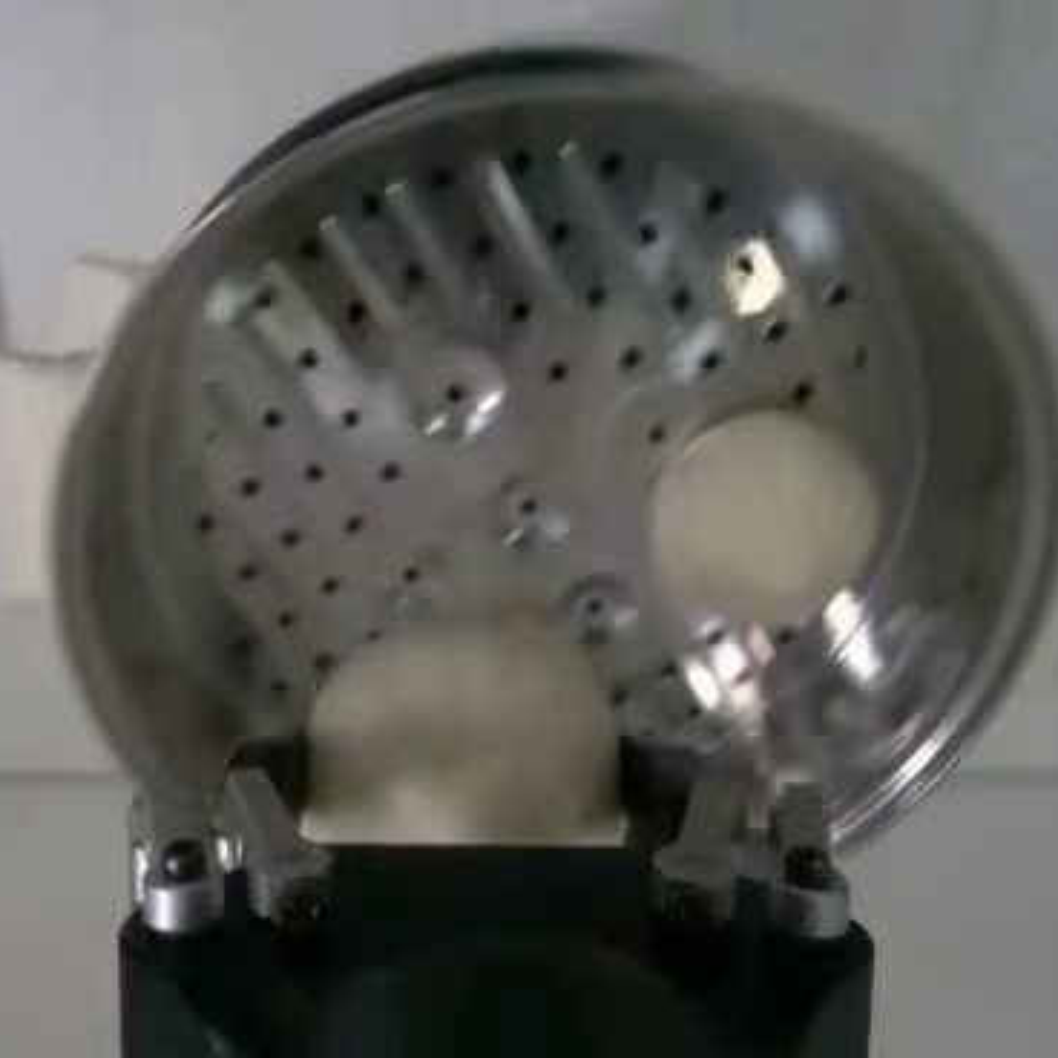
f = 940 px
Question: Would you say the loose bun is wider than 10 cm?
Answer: No.

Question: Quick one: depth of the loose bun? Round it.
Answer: 31 cm.

